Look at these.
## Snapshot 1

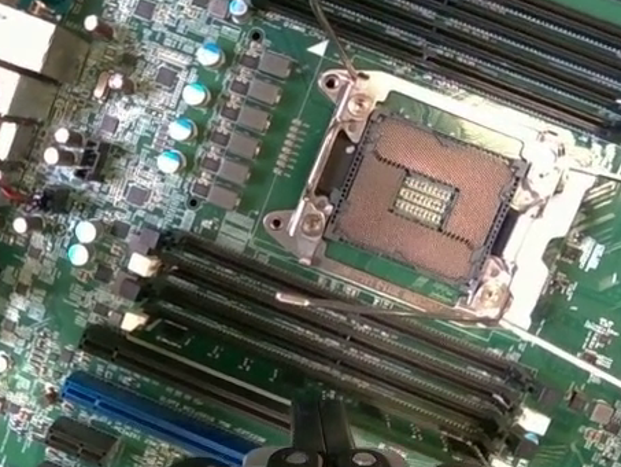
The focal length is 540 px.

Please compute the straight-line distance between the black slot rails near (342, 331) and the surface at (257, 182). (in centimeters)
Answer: Best guess: 6.4 centimetres.
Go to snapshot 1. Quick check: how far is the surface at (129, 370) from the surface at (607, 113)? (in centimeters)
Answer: About 20.5 centimetres apart.
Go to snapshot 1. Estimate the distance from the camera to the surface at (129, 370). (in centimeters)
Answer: Around 21.2 centimetres.
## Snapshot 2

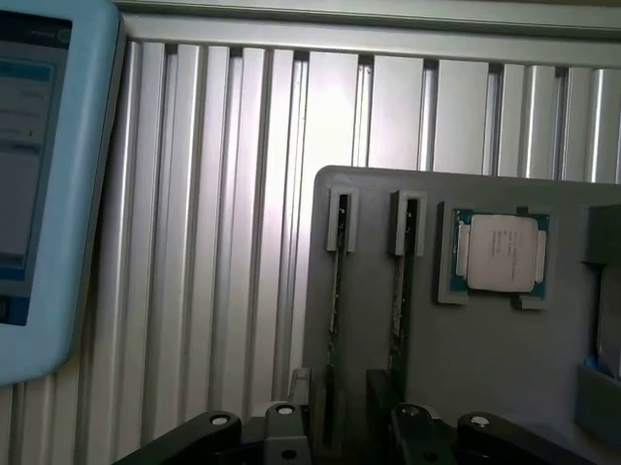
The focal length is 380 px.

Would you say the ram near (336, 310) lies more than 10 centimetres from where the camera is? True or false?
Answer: True.
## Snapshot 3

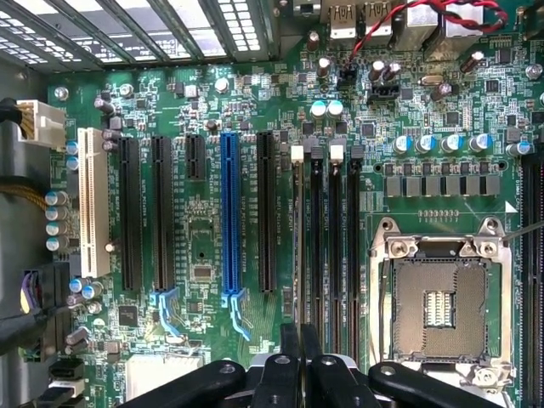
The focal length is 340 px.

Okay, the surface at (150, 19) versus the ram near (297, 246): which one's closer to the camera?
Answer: It's the surface at (150, 19).
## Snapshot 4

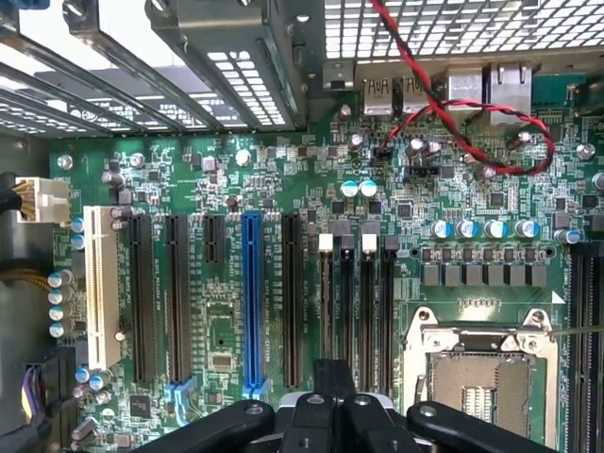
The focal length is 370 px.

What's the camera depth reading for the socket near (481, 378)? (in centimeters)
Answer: About 19.0 centimetres.
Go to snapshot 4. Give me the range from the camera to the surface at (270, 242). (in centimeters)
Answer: 19.8 centimetres, roughly.
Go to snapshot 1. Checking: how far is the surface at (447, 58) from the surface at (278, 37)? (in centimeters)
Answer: Just about 6.2 centimetres.
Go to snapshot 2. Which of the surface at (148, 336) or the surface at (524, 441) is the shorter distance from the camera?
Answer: Going with the surface at (524, 441).
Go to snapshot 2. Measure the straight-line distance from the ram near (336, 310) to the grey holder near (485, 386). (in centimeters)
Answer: My estimate is 10.0 centimetres.
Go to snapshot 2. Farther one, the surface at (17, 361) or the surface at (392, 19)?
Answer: Probably the surface at (392, 19).
